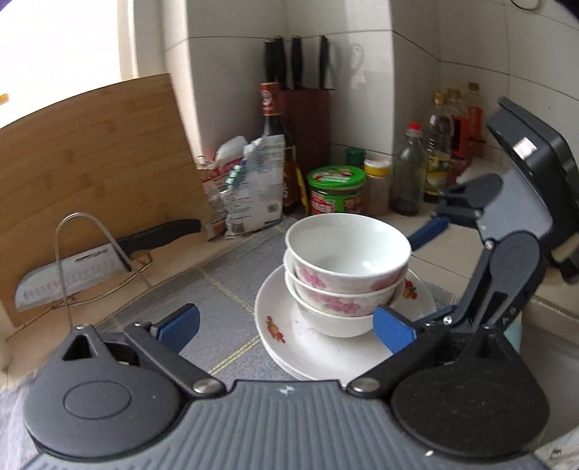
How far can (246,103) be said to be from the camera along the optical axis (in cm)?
48.4

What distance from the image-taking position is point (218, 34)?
379mm

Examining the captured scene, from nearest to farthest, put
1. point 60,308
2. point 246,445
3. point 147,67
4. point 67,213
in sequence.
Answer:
point 246,445 < point 67,213 < point 60,308 < point 147,67

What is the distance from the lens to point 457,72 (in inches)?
22.94

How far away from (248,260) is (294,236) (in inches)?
6.71

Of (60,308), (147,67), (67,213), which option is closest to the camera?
(67,213)

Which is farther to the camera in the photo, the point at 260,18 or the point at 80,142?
the point at 260,18

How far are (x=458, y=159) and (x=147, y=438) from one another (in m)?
0.672

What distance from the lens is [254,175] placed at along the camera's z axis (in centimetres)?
42.9

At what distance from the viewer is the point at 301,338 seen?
253 mm

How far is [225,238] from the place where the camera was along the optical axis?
17.95 inches

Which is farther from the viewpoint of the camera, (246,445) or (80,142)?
(80,142)

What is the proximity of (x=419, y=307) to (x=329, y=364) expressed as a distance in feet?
0.367

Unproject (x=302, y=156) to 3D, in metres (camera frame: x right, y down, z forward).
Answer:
(0.030, -0.166, 0.502)

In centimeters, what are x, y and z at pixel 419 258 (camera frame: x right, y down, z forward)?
(20.3, 2.4, 37.5)

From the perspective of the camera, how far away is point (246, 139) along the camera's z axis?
0.510 m

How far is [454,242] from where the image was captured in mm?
404

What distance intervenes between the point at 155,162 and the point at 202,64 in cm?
21.4

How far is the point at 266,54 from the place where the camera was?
15.67 inches

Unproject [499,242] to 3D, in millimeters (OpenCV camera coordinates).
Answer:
(151, 0, 148)

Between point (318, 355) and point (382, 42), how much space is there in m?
0.509

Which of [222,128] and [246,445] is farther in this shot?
[222,128]

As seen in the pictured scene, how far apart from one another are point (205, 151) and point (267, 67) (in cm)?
19.8
